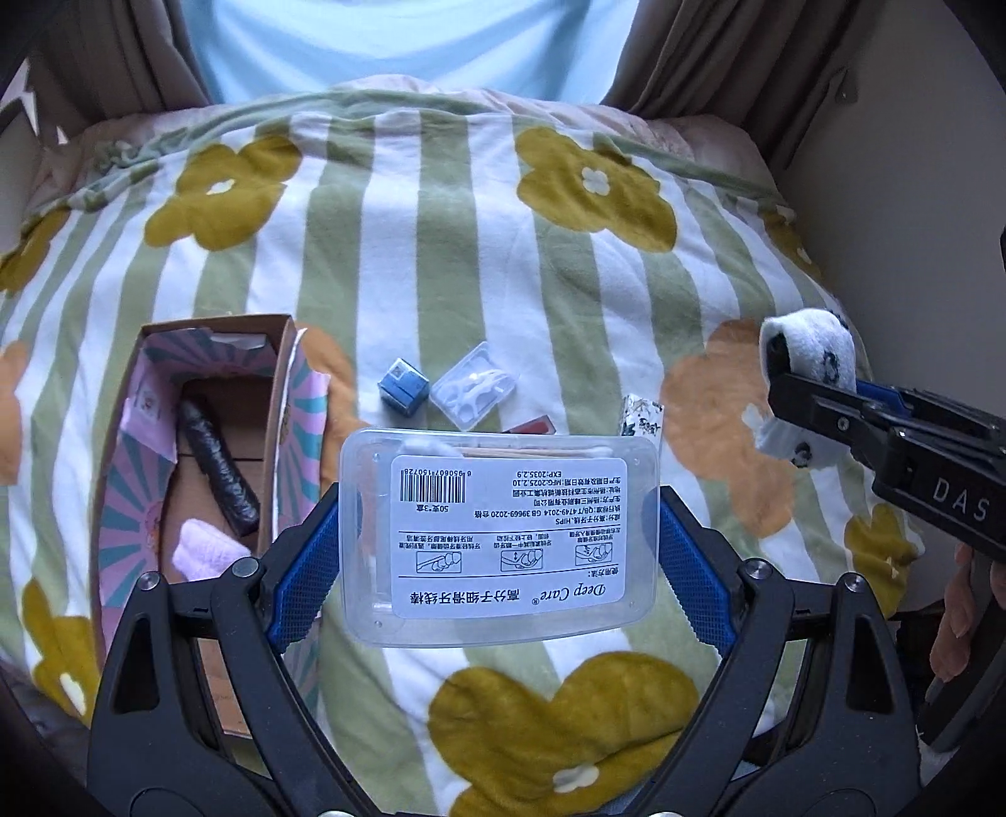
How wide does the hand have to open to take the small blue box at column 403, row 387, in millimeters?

Approximately 43 millimeters.

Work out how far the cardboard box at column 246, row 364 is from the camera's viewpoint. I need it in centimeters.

Approximately 31.0 centimeters.

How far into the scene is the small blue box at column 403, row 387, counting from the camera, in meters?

Approximately 0.344 meters.

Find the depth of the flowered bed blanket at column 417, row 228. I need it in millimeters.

Approximately 416 millimeters.

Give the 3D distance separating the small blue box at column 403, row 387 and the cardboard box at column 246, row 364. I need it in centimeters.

Approximately 16.0 centimeters.

